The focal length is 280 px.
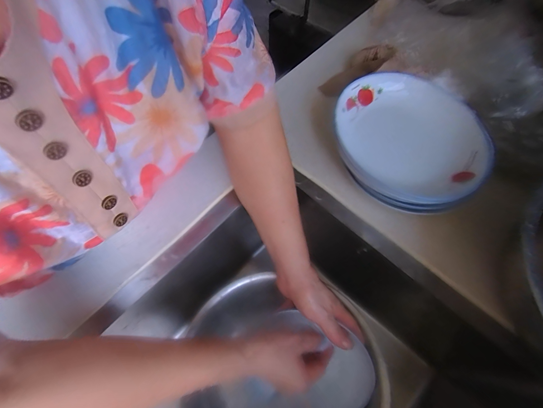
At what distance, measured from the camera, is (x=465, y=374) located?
0.37 metres

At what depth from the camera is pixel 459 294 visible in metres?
0.30

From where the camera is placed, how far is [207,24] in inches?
7.45

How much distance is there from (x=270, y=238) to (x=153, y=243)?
0.455 feet

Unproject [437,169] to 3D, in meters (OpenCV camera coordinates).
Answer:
(0.195, -0.041, 0.325)

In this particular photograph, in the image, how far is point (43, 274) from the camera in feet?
0.94

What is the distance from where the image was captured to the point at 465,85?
0.38 m

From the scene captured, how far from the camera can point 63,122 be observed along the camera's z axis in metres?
0.16

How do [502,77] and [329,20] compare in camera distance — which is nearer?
[502,77]

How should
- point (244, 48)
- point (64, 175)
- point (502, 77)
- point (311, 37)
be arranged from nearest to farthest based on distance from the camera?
point (64, 175)
point (244, 48)
point (502, 77)
point (311, 37)

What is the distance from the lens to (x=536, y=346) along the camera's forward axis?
24.8 cm

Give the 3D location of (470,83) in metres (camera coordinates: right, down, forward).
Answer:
(0.269, -0.163, 0.374)

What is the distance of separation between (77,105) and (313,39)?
2.164 ft

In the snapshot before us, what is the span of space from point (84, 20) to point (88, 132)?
0.200ft

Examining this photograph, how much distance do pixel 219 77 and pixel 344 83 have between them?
24.5 centimetres

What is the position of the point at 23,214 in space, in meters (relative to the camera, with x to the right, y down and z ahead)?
(-0.146, 0.006, 0.163)

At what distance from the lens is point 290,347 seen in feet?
1.04

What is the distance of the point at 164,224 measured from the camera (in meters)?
0.33

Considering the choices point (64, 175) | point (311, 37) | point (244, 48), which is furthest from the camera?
point (311, 37)

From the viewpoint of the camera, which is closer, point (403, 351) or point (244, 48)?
point (244, 48)

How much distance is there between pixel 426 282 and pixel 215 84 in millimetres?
296

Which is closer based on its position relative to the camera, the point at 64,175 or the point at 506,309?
the point at 64,175

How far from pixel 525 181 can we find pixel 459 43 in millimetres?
203
